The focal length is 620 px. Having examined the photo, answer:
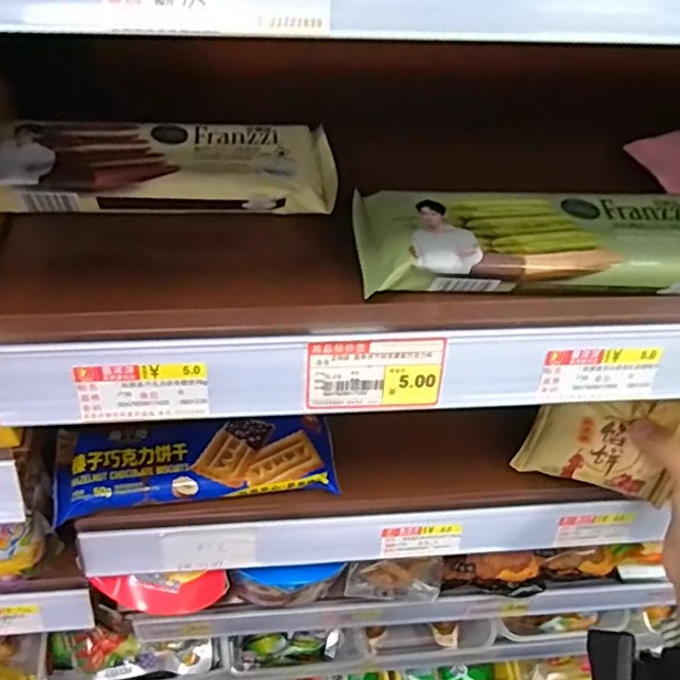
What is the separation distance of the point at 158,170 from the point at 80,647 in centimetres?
48.8

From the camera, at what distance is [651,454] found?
44.6 cm

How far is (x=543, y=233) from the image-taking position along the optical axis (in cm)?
33.4

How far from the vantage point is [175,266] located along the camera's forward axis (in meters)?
0.360

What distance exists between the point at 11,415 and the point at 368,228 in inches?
8.12

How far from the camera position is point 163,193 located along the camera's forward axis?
1.116 ft

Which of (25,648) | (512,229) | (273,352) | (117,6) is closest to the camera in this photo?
(117,6)

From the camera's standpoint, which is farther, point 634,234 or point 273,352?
point 634,234

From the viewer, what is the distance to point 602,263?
0.325 metres

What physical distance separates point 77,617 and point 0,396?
0.295 meters

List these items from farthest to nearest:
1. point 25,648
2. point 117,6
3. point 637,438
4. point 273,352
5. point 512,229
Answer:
point 25,648 → point 637,438 → point 512,229 → point 273,352 → point 117,6

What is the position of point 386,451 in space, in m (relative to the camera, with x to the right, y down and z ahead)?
(0.037, 0.094, 0.502)

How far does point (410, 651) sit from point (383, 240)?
61.7cm

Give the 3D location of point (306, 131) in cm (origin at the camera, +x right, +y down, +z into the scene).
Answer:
(-2.2, -12.1, 39.5)

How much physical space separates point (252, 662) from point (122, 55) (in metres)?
0.599

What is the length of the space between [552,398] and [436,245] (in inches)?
4.11

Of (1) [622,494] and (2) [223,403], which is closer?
(2) [223,403]

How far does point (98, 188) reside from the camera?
1.108 ft

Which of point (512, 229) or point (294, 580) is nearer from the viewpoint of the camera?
point (512, 229)

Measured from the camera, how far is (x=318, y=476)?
45.1cm

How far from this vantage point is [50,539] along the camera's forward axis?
0.486 meters

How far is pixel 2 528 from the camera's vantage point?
429 millimetres

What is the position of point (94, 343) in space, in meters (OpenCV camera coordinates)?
(-0.117, 0.003, 0.287)
